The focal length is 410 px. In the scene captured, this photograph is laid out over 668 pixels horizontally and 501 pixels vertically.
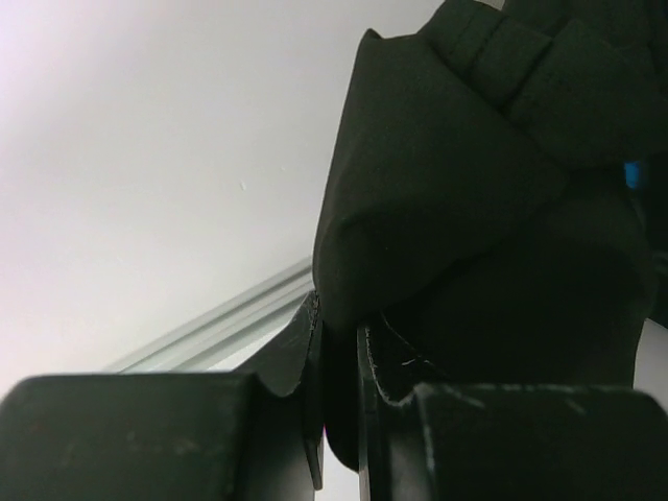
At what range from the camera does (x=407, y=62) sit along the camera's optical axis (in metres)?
0.14

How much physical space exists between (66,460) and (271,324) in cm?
33.2

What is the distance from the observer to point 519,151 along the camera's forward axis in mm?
142

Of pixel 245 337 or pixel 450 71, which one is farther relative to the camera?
pixel 245 337

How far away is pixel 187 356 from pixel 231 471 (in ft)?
1.07

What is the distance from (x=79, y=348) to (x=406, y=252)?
0.30m

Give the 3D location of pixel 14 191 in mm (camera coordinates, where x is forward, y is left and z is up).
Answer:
(252, 203, 37)

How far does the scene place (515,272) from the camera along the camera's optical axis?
14.4 cm

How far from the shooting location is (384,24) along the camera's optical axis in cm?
32.2

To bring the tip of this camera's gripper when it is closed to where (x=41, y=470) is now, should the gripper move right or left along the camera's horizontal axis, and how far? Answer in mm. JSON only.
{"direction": "left", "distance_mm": 23}

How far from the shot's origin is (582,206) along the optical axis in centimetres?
15.1

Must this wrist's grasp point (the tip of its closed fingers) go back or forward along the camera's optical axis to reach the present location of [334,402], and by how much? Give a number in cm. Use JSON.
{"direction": "back", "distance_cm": 4.1}

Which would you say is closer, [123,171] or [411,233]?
[411,233]

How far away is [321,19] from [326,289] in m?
0.26

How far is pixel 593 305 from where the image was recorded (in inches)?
6.09

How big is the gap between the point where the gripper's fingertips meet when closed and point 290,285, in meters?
0.22

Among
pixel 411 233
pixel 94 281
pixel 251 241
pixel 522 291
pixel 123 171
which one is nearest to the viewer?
pixel 411 233

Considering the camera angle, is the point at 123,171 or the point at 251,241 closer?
the point at 123,171

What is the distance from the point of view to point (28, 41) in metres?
0.23

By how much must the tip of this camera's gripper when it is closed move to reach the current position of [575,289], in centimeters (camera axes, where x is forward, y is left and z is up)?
(0.3, -8.8, 0.5)

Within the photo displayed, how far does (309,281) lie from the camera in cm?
37.0

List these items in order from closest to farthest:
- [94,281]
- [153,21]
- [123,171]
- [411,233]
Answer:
[411,233], [153,21], [123,171], [94,281]

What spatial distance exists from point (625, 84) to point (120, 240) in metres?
0.31

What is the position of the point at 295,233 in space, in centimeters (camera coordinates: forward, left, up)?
(36.6, 3.9, 1.6)

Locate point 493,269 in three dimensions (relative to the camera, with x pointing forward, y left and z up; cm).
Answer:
(14.1, -5.3, -0.6)

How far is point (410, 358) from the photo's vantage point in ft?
0.29

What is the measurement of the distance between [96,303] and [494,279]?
291 millimetres
